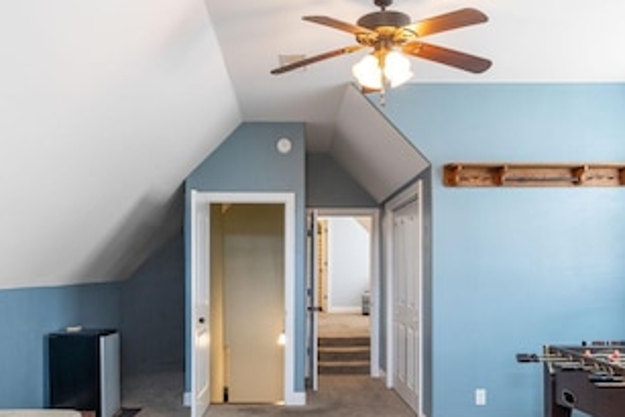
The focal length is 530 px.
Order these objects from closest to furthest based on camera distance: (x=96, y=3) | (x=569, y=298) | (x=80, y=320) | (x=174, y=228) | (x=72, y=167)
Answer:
(x=96, y=3)
(x=72, y=167)
(x=569, y=298)
(x=80, y=320)
(x=174, y=228)

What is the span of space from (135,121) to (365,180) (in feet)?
10.5

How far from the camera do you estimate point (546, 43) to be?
3621 mm

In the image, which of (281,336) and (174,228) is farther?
(174,228)

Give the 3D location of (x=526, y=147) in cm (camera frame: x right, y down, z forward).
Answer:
(162, -43, 419)

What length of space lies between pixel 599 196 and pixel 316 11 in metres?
2.59

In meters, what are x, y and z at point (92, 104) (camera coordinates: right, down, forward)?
(-1.17, -0.53, 2.89)

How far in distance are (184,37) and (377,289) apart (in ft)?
13.5

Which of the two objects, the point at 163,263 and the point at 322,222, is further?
the point at 322,222

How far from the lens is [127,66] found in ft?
9.51

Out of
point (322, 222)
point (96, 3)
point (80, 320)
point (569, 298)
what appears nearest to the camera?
point (96, 3)

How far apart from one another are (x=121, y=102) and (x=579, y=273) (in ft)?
11.4

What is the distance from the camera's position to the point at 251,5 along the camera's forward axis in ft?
10.2

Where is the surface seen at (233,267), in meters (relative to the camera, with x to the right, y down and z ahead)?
(-0.83, 0.64, 5.44)

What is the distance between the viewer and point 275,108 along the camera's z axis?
468cm

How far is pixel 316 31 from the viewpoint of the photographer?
11.1ft

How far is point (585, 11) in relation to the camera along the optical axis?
10.6 feet

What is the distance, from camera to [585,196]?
4145 mm

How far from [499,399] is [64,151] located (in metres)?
3.46

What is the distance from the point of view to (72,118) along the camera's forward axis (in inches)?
111

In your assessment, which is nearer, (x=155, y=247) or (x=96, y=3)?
(x=96, y=3)

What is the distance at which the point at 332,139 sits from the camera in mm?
5758

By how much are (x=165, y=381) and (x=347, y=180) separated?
10.4ft
